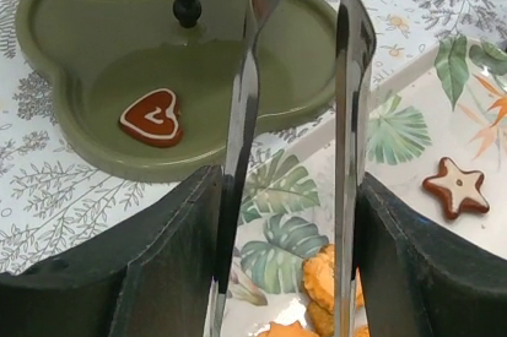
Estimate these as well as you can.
Side to side, the width of the brown heart @ column 149, row 120 is about 4.1 cm.
Measured point to point, the brown heart @ column 149, row 120 and the olive-green stand @ column 113, row 34 are 10.0 cm apart.
The camera sees the brown heart @ column 149, row 120 at a depth of 35.3 cm.
